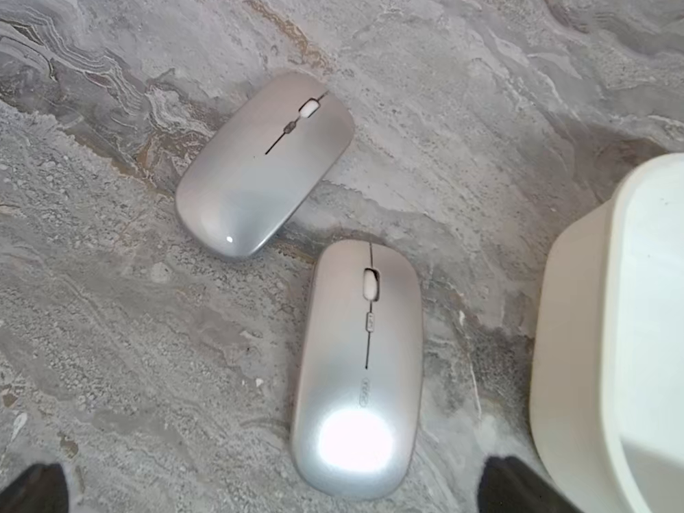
**What is the Euclidean distance from the gripper fingertips to the silver mouse near (360, 369)? Roughly is fine.**
Roughly 0.11 m

